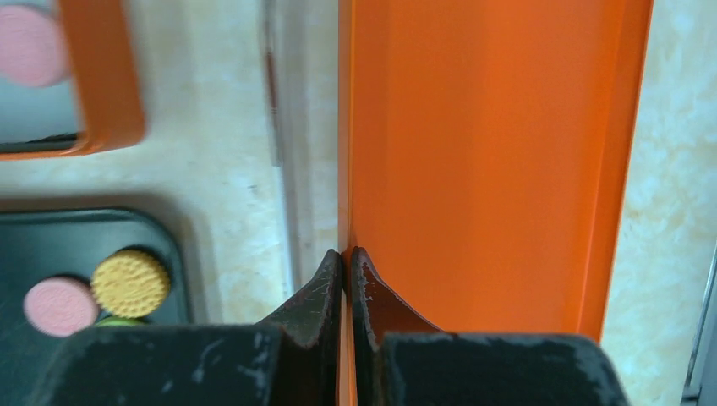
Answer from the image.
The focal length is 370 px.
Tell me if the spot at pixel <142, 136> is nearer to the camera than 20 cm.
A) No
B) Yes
A) No
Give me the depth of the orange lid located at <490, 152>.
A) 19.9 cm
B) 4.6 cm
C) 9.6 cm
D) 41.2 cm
A) 19.9 cm
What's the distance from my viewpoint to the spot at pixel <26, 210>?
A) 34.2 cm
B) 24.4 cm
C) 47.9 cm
B) 24.4 cm
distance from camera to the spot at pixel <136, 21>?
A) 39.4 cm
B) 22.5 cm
B) 22.5 cm
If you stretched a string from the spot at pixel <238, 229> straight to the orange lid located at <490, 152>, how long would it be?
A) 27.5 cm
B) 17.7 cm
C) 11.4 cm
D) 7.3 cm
B) 17.7 cm
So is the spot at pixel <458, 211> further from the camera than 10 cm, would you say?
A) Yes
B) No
A) Yes
